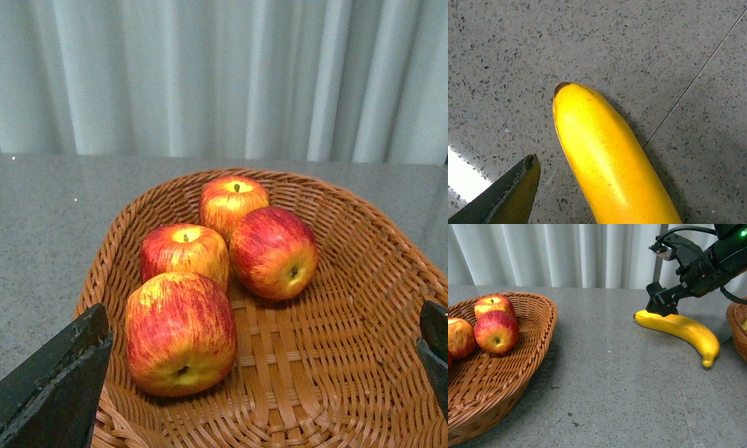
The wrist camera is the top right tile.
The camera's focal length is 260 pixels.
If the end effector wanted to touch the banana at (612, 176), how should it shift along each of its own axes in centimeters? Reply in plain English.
About 0.9 cm left, 1.9 cm down and 1.0 cm forward.
